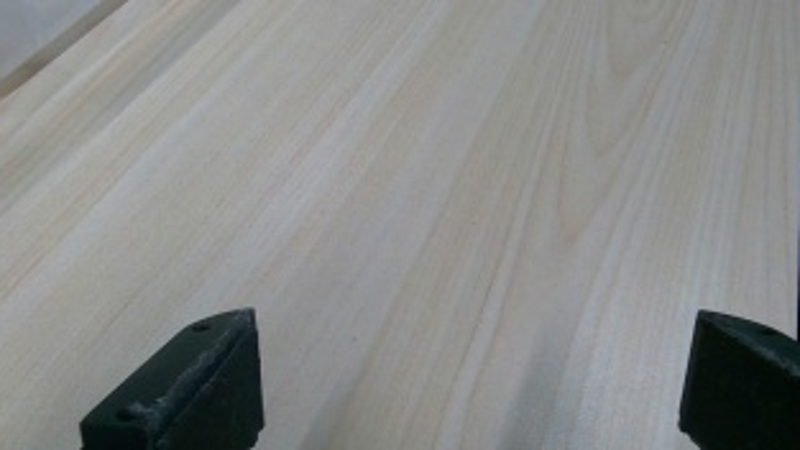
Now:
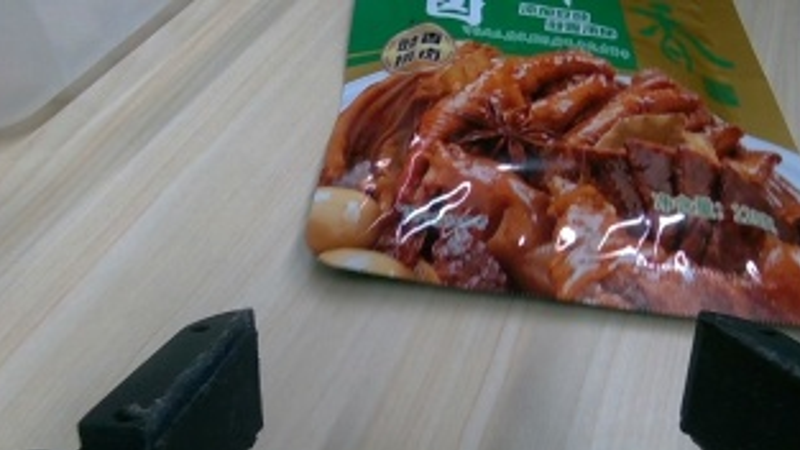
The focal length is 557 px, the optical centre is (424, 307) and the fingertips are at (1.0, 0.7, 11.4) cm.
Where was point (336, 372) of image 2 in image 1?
[321, 331]
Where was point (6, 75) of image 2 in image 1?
out of view
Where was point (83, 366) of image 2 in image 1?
[61, 328]
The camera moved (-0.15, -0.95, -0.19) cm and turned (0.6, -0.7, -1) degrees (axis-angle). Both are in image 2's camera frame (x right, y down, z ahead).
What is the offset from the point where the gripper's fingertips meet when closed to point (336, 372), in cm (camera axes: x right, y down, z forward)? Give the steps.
Match in image 1: (321, 331)
Lens distortion: small
Without the rotation = (321, 331) rotated by (-0.6, 0.7, 1) degrees = (328, 335)
Disparity in y = 335 - 372 = -37 px
Pixels from centre = 335 - 307 = 28 px
Depth = (focal length · move down - pixels from centre · move ahead) / disparity = (557 · (-0.95) - 28 · (-0.19)) / (-37) = (-529.15 - (-5.32)) / (-37) = -523.83 / (-37) = 14.2 cm
Right of the camera = (x - centre x) · depth / focal length = (336 - 424) · 14.2 / 557 = -2.2 cm
Down from the camera = (y - centre y) · depth / focal length = (372 - 307) · 14.2 / 557 = 1.7 cm
From the fingertips = (right, down, depth) - fingertips = (-2.2, 1.7, 14.2) - (1.0, 0.7, 11.4) = (-3.2, 1.0, 2.8) cm
Between the fingers? no
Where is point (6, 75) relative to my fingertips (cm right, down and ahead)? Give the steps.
Match in image 1: out of view, so can't triangulate
Estimated depth ≈ 14.4 cm
Right of the camera = (x - centre x) · depth / focal length = (6 - 424) · 14.4 / 557 = -10.8 cm
Down from the camera = (y - centre y) · depth / focal length = (75 - 307) · 14.4 / 557 = -6.0 cm
From the fingertips = (right, down, depth) - fingertips = (-10.8, -6.0, 14.4) - (1.0, 0.7, 11.4) = (-11.8, -6.7, 3.0) cm
Between the fingers? no
